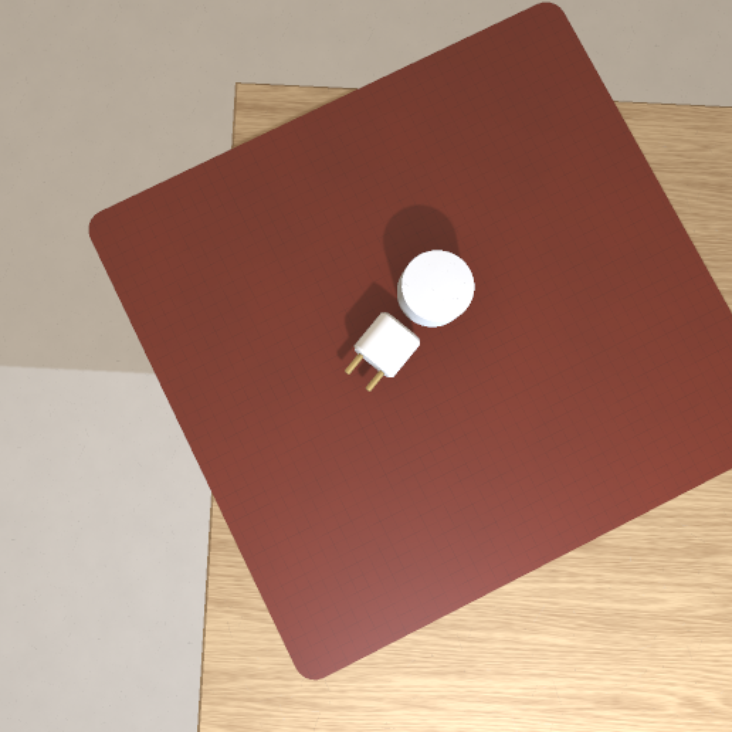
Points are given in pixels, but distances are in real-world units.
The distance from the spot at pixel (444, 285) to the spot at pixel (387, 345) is 2.3 inches.
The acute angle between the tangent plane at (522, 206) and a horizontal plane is 0 degrees.
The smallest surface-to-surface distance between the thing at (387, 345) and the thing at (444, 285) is 0.4 inches.
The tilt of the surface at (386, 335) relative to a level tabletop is 1 degree.
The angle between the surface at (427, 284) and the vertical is 90 degrees.
